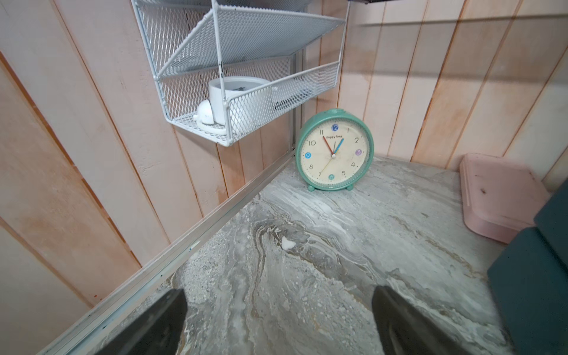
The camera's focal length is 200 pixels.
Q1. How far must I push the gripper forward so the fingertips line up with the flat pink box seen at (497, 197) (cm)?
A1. 17.1 centimetres

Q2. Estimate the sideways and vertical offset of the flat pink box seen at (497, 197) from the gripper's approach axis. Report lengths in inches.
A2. 11.8 inches to the right; 2.1 inches down

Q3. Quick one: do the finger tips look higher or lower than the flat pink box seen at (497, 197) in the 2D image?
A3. lower

